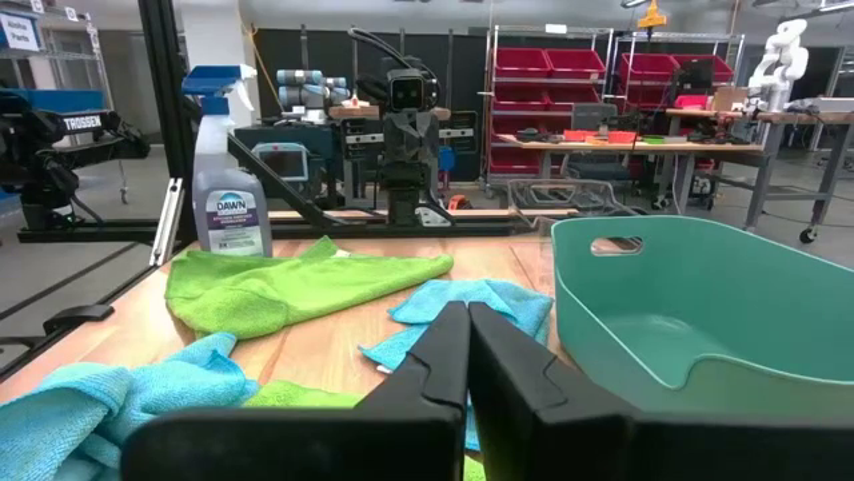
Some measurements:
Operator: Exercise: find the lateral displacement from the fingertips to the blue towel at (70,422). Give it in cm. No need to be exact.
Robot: 21 to the left
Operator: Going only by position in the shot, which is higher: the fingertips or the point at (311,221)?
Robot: The point at (311,221).
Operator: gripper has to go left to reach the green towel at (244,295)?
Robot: Yes.
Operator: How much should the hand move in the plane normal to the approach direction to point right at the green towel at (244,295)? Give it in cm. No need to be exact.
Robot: 20 to the left; 15 down
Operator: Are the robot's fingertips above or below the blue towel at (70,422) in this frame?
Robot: Above.
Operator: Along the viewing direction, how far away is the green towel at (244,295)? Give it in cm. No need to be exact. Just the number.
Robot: 45
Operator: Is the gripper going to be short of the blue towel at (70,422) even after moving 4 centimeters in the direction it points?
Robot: Yes.
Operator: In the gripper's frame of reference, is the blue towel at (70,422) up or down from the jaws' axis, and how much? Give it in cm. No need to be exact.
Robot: 12 down
